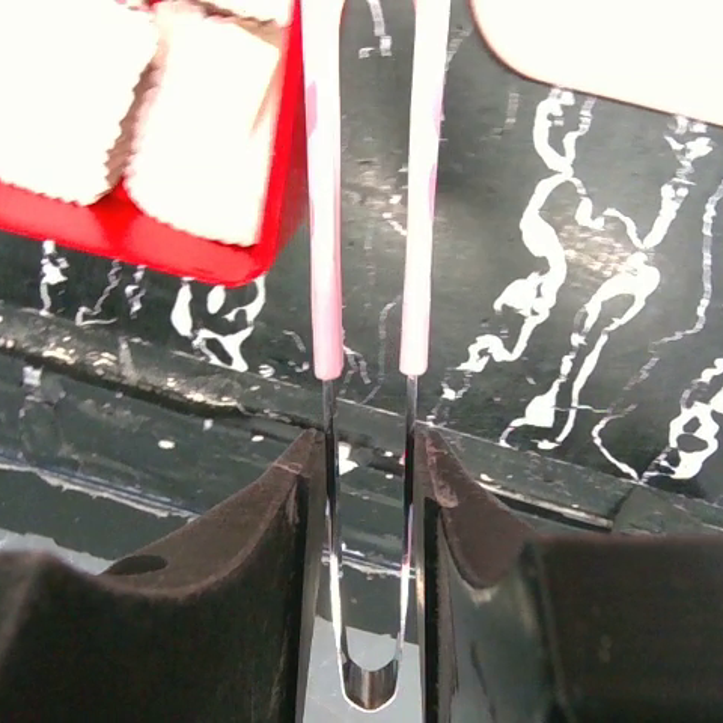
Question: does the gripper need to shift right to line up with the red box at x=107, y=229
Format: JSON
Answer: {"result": false}

